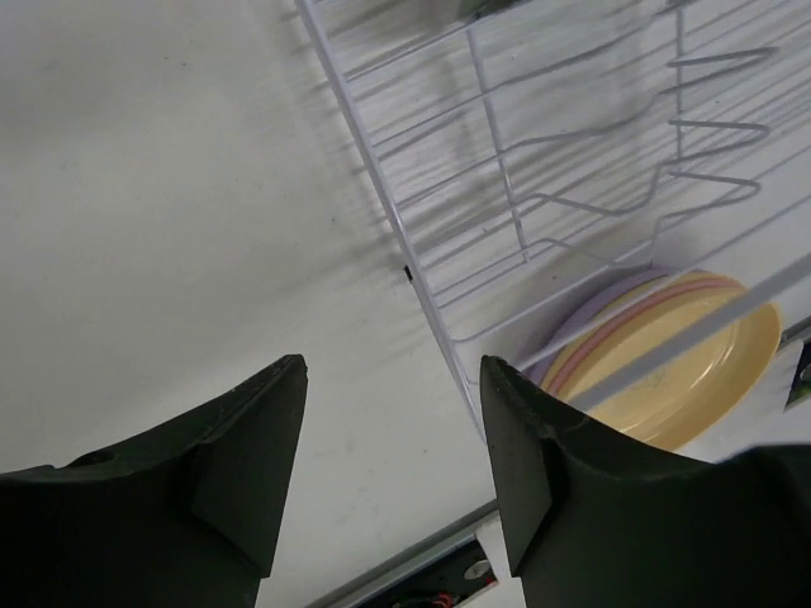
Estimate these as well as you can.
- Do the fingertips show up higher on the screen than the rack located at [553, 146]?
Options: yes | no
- no
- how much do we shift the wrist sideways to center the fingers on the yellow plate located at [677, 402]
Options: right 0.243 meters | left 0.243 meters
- right 0.243 meters
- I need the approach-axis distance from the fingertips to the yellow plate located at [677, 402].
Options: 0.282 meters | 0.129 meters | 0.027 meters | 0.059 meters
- 0.129 meters
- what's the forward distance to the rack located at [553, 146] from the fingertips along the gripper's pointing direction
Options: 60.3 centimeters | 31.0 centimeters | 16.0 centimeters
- 16.0 centimeters
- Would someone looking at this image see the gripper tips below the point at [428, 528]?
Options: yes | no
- no
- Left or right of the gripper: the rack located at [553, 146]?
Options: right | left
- right
